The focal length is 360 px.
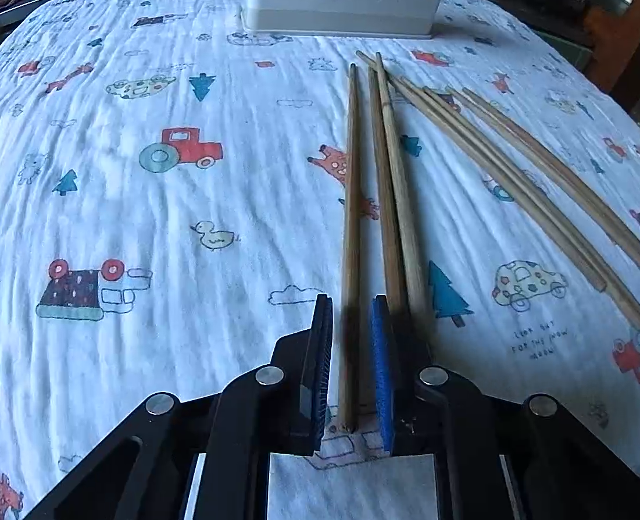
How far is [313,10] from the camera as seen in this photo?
0.834 feet

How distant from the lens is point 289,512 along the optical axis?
10.0 cm

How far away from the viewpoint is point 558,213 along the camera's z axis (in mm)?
184

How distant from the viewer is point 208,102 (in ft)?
0.66

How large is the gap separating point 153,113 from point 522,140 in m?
0.25

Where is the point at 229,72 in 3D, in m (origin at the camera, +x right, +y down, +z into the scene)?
(-0.066, -0.128, 0.220)

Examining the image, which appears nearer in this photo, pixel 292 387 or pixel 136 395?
pixel 292 387

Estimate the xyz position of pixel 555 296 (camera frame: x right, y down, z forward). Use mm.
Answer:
(120, 23, 156)

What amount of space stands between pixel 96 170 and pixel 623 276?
12.64 inches

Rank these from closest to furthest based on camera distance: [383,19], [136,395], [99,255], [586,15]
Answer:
[136,395] → [99,255] → [383,19] → [586,15]

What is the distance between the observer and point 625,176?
0.23m

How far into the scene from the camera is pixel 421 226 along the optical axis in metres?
0.17

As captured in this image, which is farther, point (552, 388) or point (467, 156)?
point (467, 156)

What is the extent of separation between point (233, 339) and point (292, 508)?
0.07 metres

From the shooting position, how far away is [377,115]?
0.21 m

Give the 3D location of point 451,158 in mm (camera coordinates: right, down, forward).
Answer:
(79, -60, 199)

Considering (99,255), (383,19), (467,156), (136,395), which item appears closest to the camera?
(136,395)

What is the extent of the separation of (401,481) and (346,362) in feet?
0.16

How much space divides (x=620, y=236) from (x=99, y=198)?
12.70 inches

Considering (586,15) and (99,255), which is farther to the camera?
(586,15)

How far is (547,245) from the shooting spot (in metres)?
0.17

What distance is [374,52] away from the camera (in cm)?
26.6

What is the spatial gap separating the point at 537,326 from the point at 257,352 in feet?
0.42
